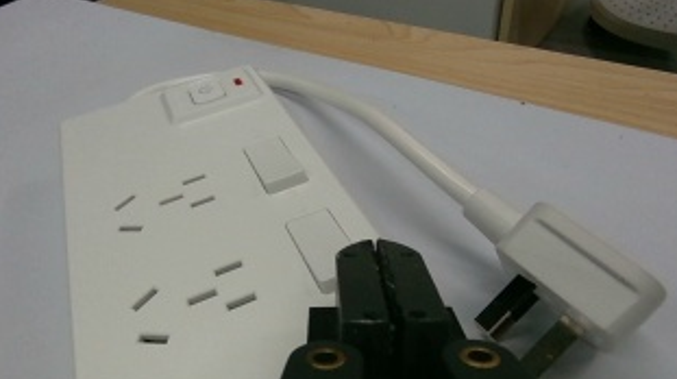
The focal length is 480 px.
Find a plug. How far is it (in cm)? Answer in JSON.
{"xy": [601, 292], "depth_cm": 10.4}
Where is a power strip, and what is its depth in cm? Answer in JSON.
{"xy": [214, 216], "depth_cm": 14.4}
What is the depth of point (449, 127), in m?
0.206
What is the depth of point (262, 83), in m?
0.196
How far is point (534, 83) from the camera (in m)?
0.262
